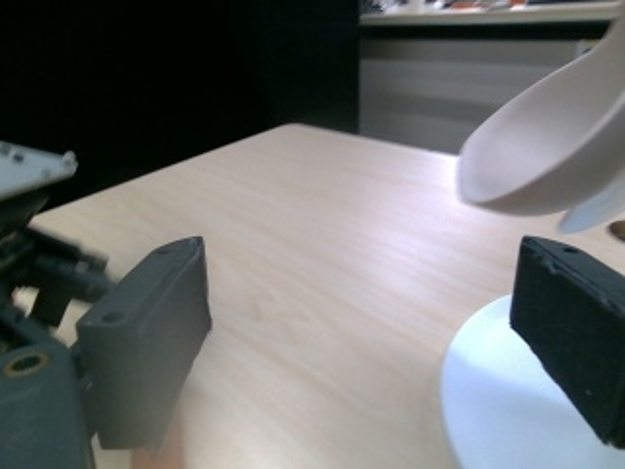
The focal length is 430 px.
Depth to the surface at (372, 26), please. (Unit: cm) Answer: Depth: 123.4 cm.
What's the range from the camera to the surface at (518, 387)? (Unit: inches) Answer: 8.8 in.
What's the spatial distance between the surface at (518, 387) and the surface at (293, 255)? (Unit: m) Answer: Estimated: 0.213 m.
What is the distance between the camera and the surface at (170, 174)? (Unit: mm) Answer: Somewhere near 599 mm.
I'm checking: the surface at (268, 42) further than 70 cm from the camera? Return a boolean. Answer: True
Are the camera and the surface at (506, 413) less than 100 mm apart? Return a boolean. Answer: False
